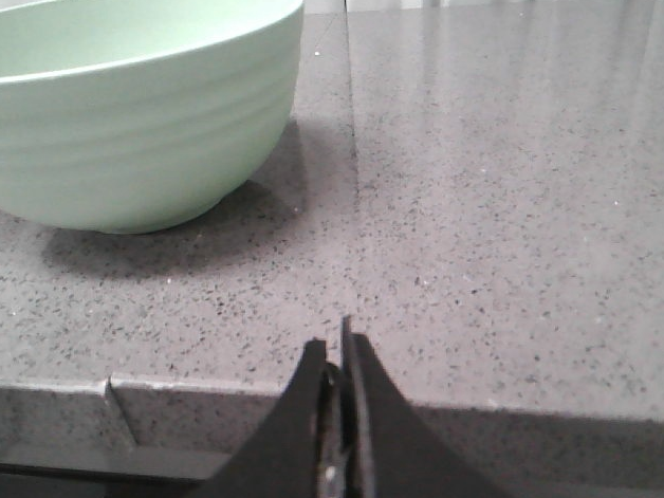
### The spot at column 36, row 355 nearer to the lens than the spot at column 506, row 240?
yes

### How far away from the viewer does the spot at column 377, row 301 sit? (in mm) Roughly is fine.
217

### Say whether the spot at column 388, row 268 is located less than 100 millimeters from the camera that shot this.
no

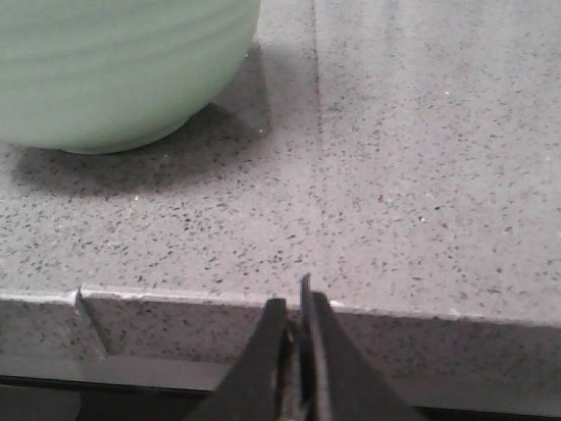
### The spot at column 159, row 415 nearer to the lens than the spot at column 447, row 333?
no

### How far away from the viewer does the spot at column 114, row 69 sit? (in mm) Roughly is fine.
199

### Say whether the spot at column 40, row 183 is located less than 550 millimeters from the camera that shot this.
yes

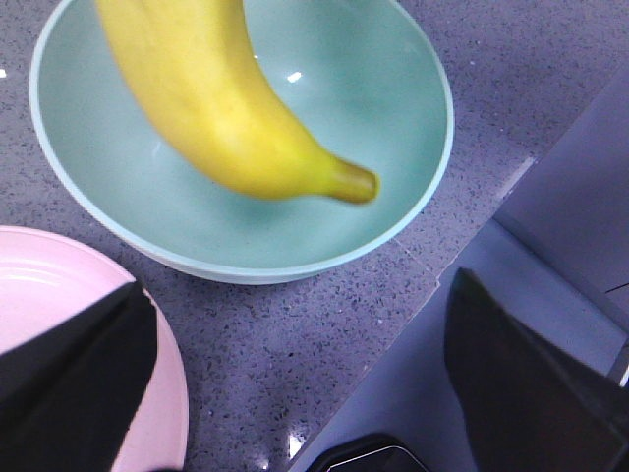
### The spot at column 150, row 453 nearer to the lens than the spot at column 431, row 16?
yes

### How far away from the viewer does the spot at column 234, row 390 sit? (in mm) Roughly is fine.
252

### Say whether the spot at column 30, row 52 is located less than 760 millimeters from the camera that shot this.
yes

